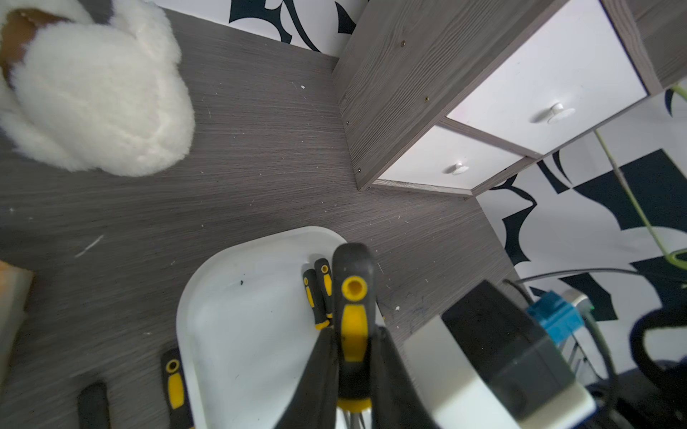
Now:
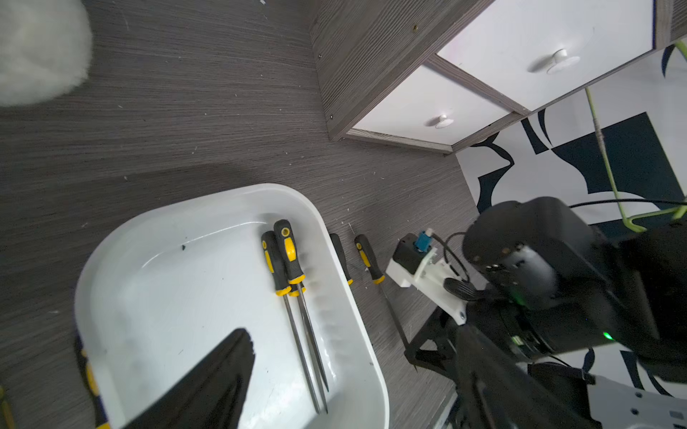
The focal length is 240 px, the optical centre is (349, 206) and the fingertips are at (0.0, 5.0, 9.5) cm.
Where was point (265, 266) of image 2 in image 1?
[307, 301]
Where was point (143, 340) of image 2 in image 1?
[209, 363]
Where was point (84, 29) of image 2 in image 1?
[192, 122]
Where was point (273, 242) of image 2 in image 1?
[313, 279]
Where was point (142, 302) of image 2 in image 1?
[210, 328]
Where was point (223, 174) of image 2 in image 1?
[273, 221]
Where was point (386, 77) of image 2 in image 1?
[405, 136]
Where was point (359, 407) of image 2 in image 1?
out of view
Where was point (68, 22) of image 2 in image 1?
[186, 120]
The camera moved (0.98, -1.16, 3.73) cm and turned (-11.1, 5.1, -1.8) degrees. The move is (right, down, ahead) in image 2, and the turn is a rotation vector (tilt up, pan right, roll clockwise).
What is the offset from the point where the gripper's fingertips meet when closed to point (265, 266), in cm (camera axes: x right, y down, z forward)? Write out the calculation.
Match in image 1: (307, 301)
Lens distortion: small
Corrected for the turn = (307, 301) rotated by (11.1, -5.1, 1.8) degrees = (285, 250)
Shift in x = 285 - 265 = 20 px
Pixels from centre = 285 - 349 = -64 px
Depth = (focal length × move right - pixels from centre × move ahead) / shift = (240 × 0.98 - (-64) × 3.73) / 20 = (235.2 - (-238.72)) / 20 = 473.92 / 20 = 23.7 cm
Right of the camera ≈ -8.3 cm
Down from the camera ≈ 5.5 cm
Offset = (right, down, depth) - fingertips = (-8.3, 5.5, 23.7) - (0.0, 5.0, 9.5) = (-8.3, 0.5, 14.2) cm
Is that point where the fingertips would close? no
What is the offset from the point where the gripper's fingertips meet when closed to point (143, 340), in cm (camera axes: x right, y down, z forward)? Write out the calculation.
Match in image 1: (209, 363)
Lens distortion: small
Corrected for the turn = (209, 363) rotated by (11.1, -5.1, 1.8) degrees = (191, 305)
Shift in x = 191 - 143 = 48 px
Pixels from centre = 191 - 349 = -158 px
Depth = (focal length × move right - pixels from centre × move ahead) / shift = (240 × 0.98 - (-158) × 3.73) / 48 = (235.2 - (-589.34)) / 48 = 824.54 / 48 = 17.2 cm
Right of the camera ≈ -14.8 cm
Down from the camera ≈ 9.0 cm
Offset = (right, down, depth) - fingertips = (-14.8, 9.0, 17.2) - (0.0, 5.0, 9.5) = (-14.8, 4.0, 7.7) cm
Is that point where the fingertips would close? no
